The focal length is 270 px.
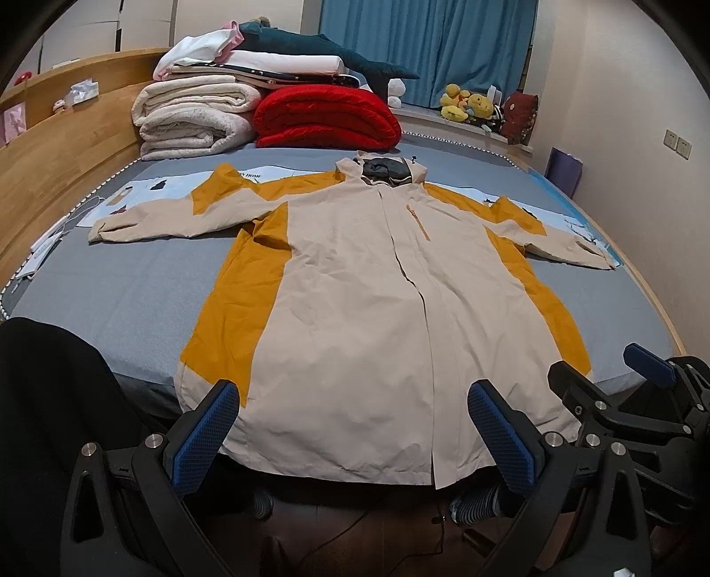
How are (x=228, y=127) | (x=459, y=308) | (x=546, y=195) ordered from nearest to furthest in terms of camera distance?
(x=459, y=308) → (x=228, y=127) → (x=546, y=195)

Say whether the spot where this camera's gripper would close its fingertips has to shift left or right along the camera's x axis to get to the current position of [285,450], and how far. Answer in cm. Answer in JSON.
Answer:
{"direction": "left", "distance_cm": 7.5}

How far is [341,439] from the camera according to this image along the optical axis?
265mm

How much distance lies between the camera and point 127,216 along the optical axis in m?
0.494

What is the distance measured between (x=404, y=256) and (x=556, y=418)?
1.186ft

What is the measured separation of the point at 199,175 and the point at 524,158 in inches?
69.61

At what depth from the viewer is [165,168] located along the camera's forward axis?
763mm

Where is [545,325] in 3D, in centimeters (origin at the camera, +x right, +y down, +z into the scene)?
(31.5, 3.8, 36.9)

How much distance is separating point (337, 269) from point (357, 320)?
0.350ft

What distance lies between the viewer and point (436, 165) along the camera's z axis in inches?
36.76

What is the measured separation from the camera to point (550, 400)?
0.294 meters

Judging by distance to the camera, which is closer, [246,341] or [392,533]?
[246,341]

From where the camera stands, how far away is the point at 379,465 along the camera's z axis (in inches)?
10.51

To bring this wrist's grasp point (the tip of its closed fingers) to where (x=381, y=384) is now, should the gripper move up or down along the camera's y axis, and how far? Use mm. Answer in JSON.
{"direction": "down", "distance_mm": 54}

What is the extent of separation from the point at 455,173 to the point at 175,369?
103.0cm

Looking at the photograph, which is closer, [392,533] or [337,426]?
[337,426]

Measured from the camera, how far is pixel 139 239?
1.493 feet

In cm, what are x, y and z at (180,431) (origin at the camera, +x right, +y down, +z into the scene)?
(-6.0, 4.5, 7.3)

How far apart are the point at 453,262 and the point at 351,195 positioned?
0.976 ft

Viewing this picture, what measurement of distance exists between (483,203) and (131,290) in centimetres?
91.1

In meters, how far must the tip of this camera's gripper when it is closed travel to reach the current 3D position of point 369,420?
0.169

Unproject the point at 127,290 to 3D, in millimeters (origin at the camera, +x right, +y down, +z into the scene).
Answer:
(-395, -20, 358)

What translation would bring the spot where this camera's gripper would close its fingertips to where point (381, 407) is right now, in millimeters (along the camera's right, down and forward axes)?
(31, 79, 148)

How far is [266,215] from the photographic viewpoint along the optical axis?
0.488 metres

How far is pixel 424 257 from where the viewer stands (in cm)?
46.6

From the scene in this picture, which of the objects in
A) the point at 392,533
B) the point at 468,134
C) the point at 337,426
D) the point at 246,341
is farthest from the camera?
the point at 468,134

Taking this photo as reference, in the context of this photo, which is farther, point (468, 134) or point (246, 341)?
point (468, 134)
